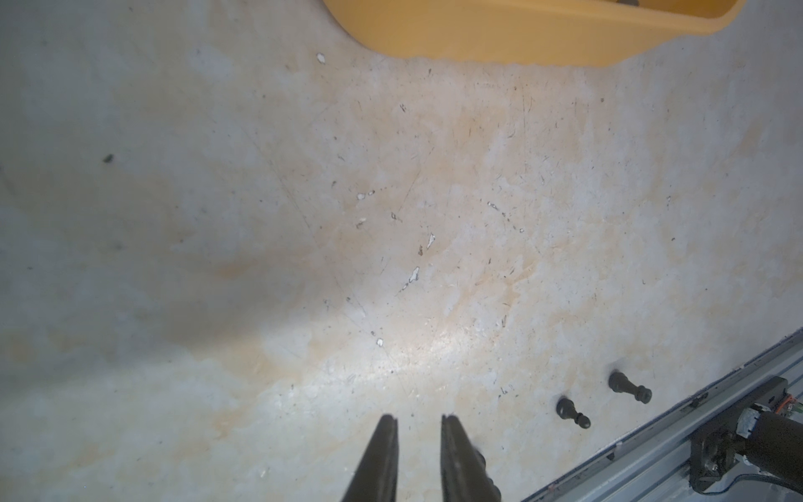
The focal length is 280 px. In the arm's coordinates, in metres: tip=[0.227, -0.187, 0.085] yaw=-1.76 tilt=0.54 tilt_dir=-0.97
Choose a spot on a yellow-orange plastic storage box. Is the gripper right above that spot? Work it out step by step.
Yellow-orange plastic storage box: pixel (542, 32)
Spot straight below the gripper: (359, 343)
Offset right in the image ≈ 0.071 m
Offset up in the image ≈ 0.143 m
Image right, in the arm's axes = (cos(yaw), sin(yaw)) = (cos(-1.76), sin(-1.76)) = (-0.188, -0.982)
Image up, in the arm's axes = (-sin(yaw), cos(yaw)) = (0.982, -0.188)
Move = offset right × image right + offset up × image up = 0.071 × (-0.188, -0.982) + 0.143 × (0.982, -0.188) = (0.127, -0.097) m
New position = tip + move = (0.227, -0.187) + (0.127, -0.097) = (0.354, -0.284) m
Distance to move = √(0.127² + (-0.097)²) = 0.160 m
Lined up (within 0.02 m)? 0.160 ≥ 0.02, so no
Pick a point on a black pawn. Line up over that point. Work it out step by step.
Black pawn: pixel (567, 412)
Spot straight below the gripper: (359, 343)
Offset right in the image ≈ 0.164 m
Offset up in the image ≈ -0.074 m
Image right, in the arm's axes = (cos(yaw), sin(yaw)) = (cos(-1.76), sin(-1.76)) = (-0.188, -0.982)
Image up, in the arm's axes = (-sin(yaw), cos(yaw)) = (0.982, -0.188)
Move = offset right × image right + offset up × image up = 0.164 × (-0.188, -0.982) + (-0.074) × (0.982, -0.188) = (-0.103, -0.147) m
New position = tip + move = (0.227, -0.187) + (-0.103, -0.147) = (0.124, -0.334) m
Distance to move = √((-0.103)² + (-0.147)²) = 0.179 m
Already lined up (within 0.02 m)? 0.179 ≥ 0.02, so no
